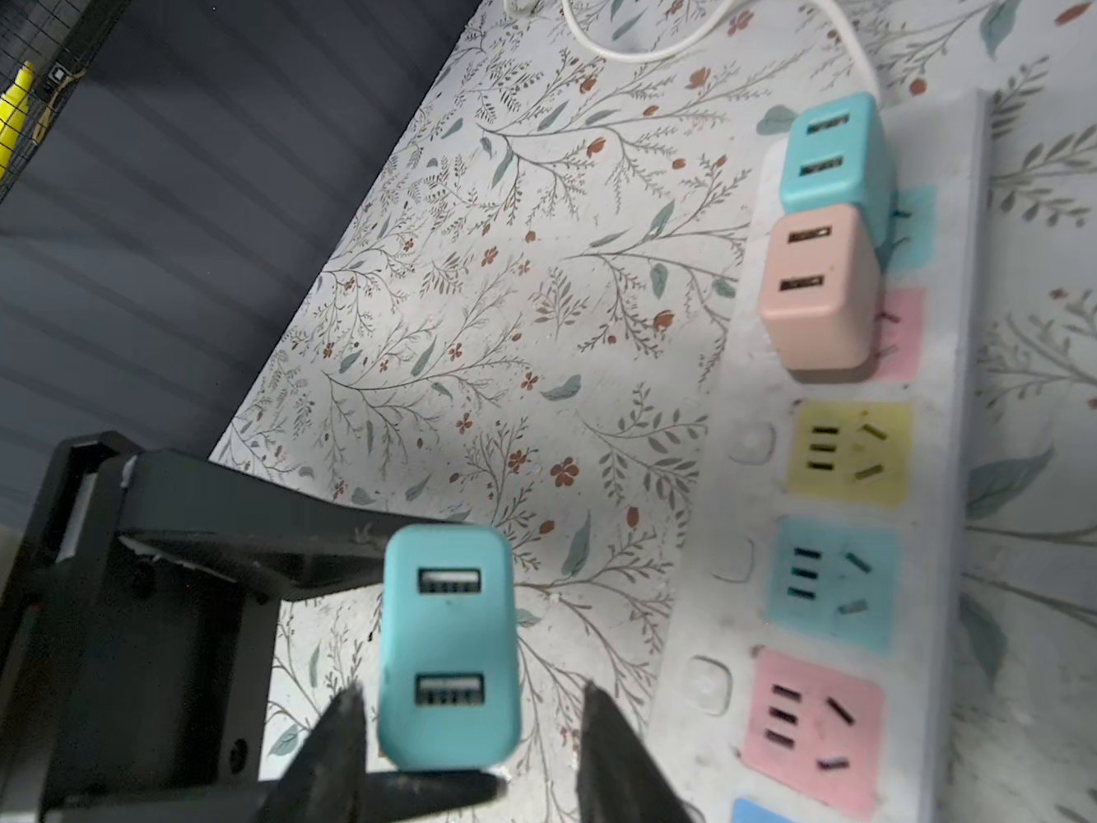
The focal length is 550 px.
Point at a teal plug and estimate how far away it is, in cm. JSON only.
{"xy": [448, 622], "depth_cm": 10.3}
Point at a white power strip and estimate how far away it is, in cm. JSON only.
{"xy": [815, 574], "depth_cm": 18.0}
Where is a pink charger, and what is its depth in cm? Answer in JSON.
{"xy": [821, 265], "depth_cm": 17.4}
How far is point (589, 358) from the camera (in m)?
0.324
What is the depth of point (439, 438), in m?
0.386
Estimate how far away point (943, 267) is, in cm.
19.2
